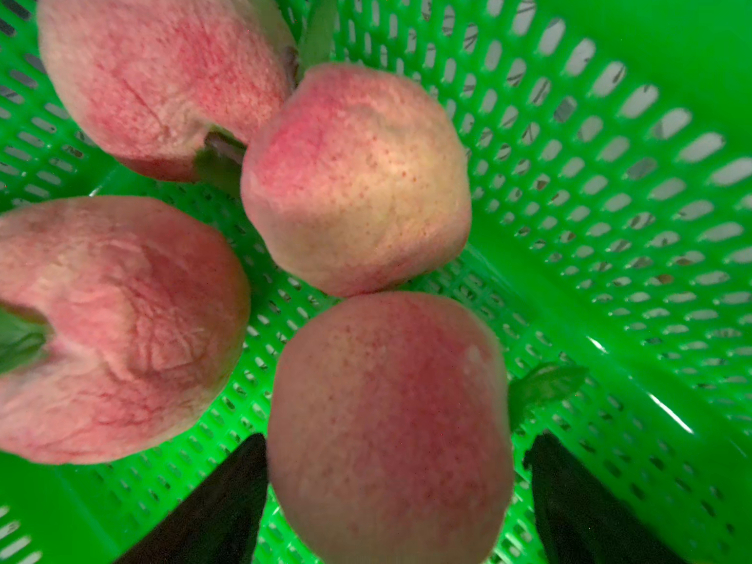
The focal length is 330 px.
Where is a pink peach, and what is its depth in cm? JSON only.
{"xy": [390, 425], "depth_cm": 6.9}
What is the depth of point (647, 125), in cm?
7.3
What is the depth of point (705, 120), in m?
0.065
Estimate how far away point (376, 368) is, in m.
0.072
